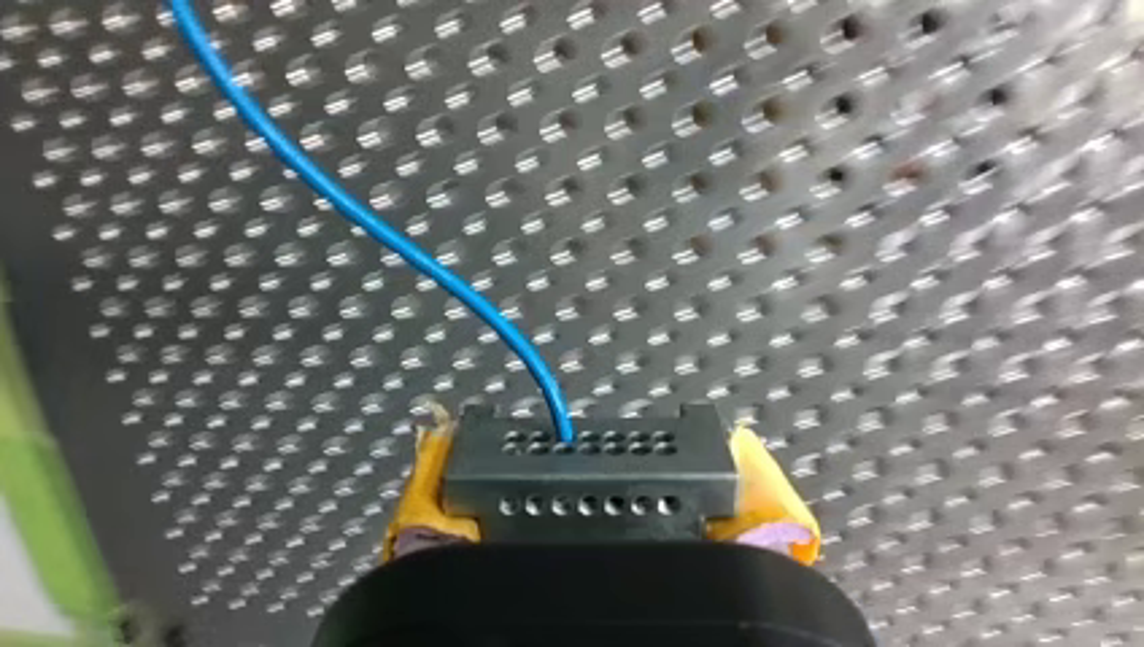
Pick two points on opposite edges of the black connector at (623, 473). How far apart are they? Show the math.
True size ~ 4.0 cm
Edge pixels: (443, 473), (735, 473)
Apparent size = 735 - 443 = 292 px
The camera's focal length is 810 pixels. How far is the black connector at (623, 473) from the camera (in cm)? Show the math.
Depth = focal length * true size / apparent size = 810 * 4.0 / 292 = 11.1 cm
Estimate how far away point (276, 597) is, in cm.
37.3
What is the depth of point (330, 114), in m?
0.259
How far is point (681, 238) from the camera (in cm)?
25.5
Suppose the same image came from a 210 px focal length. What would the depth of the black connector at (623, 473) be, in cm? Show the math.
Depth = focal length * true size / apparent size = 210 * 4.0 / 292 = 2.9 cm
